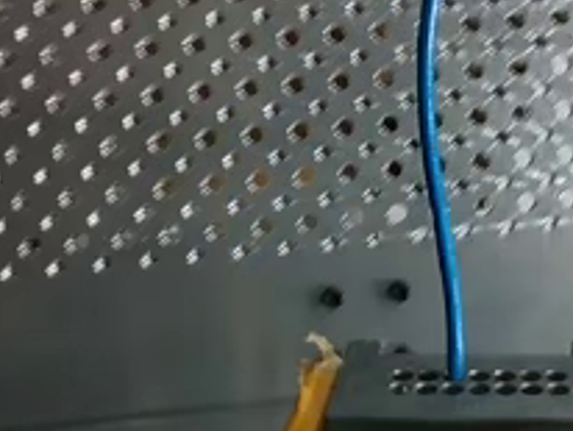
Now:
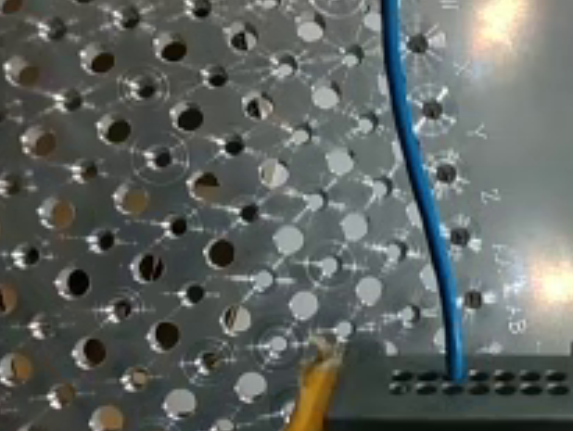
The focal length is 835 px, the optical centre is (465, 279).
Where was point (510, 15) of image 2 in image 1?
out of view
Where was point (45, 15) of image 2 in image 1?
out of view
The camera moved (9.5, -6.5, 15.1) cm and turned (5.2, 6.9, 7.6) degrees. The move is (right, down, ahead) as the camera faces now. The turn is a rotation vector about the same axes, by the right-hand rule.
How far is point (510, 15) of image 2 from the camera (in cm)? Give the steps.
Same point in image 1: out of view, so can't triangulate
Depth ≈ 26.0 cm
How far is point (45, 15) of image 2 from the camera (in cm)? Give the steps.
Same point in image 1: out of view, so can't triangulate
Depth ≈ 23.2 cm
